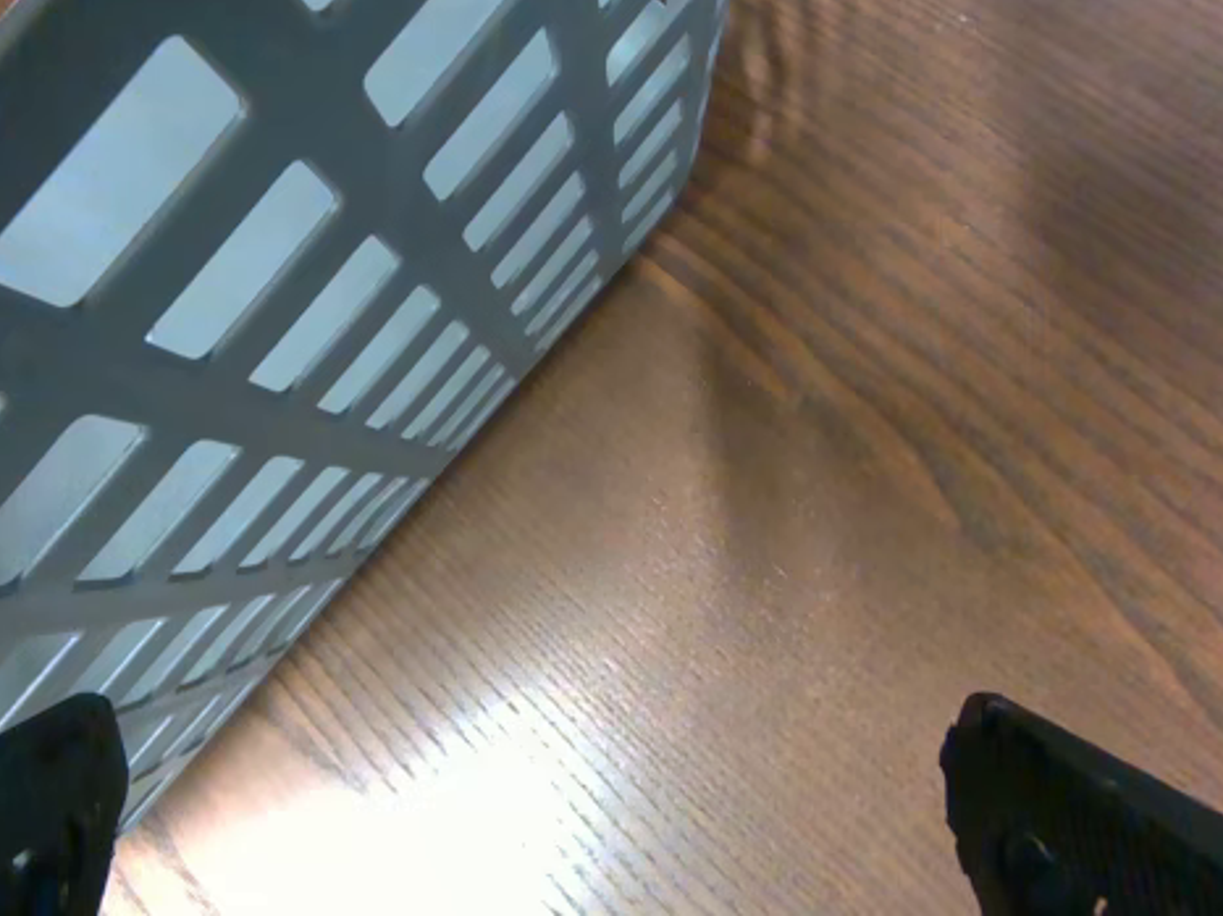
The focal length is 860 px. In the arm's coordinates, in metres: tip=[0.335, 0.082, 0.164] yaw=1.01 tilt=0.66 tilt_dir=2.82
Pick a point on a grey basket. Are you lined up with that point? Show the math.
Grey basket: at (410, 158)
Spot straight below the gripper: (621, 656)
Gap right in the picture: about -0.013 m
Gap up in the picture: about 0.070 m
Picture right, in the arm's axes = (cos(yaw), sin(yaw)) = (cos(1.01), sin(1.01)) = (0.532, 0.847)
Picture up, in the arm's axes = (-sin(yaw), cos(yaw)) = (-0.847, 0.532)
Move = gap right * picture right + gap up * picture up = -0.013 * (0.532, 0.847) + 0.070 * (-0.847, 0.532) = (-0.066, 0.026) m
New position = tip + move = (0.335, 0.082) + (-0.066, 0.026) = (0.269, 0.108) m
Distance to move = sqrt((-0.066)^2 + 0.026^2) = 0.071 m
Lined up (within 0.02 m)? 0.071 >= 0.02, so no
